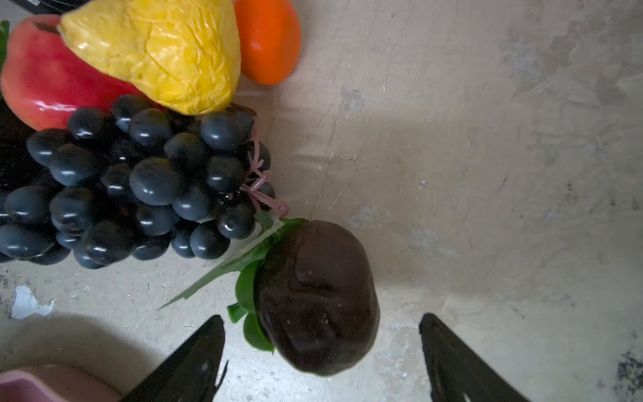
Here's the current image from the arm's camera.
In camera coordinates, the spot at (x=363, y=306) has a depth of 0.086 metres.
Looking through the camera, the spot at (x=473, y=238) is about 0.136 metres away.
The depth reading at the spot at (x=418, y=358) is 0.134 metres.
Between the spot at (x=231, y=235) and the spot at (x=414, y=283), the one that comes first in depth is the spot at (x=231, y=235).
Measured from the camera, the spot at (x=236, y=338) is 0.141 metres away.
